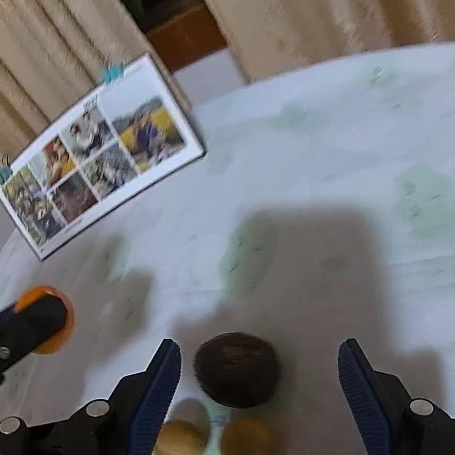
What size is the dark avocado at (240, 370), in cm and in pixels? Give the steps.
Real span ≈ 4.1 cm
Edge pixels: (193, 370), (281, 370)
Span in the image = 281 - 193 = 88 px
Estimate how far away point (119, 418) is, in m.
0.072
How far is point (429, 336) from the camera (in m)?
0.132
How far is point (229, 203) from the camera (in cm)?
26.6
